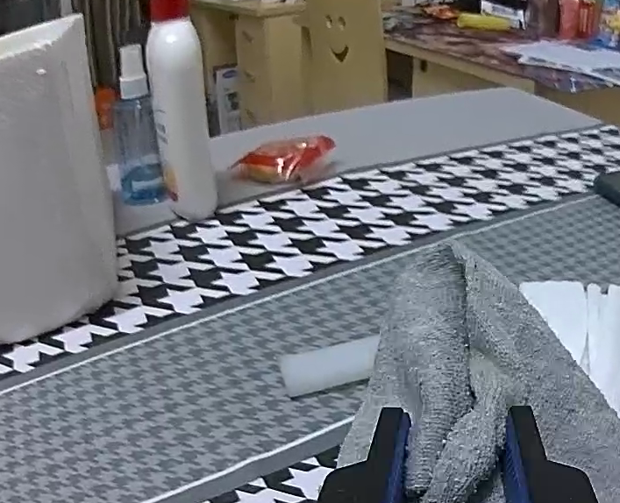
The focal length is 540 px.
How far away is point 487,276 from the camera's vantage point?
13.4 centimetres

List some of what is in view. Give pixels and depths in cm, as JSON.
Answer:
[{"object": "crumpled grey terry cloth", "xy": [484, 375], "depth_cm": 11.9}, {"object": "white foam roll", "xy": [327, 365], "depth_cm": 24.7}, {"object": "red-capped pump bottle", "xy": [179, 94], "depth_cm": 35.2}]

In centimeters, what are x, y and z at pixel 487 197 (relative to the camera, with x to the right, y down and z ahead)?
(13.5, -4.3, 40.0)

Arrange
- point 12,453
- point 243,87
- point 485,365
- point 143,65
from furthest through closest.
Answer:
point 243,87 > point 143,65 > point 12,453 > point 485,365

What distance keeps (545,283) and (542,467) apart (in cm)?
22.3

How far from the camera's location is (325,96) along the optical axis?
1.371 m

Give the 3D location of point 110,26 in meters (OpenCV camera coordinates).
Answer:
(-1.410, -1.471, 3.238)

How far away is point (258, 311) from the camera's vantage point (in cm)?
30.3

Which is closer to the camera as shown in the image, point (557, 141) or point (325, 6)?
point (557, 141)

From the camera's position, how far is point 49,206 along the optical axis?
26.5cm

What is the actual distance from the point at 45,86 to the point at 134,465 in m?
0.178

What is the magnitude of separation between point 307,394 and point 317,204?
192 mm

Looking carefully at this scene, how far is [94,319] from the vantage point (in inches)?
12.22

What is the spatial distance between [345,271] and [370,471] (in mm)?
239

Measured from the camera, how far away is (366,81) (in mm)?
1167

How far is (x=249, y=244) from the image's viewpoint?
1.199 ft

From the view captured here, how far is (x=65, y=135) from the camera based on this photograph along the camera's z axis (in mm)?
253

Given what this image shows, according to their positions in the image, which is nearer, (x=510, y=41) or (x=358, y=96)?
(x=510, y=41)
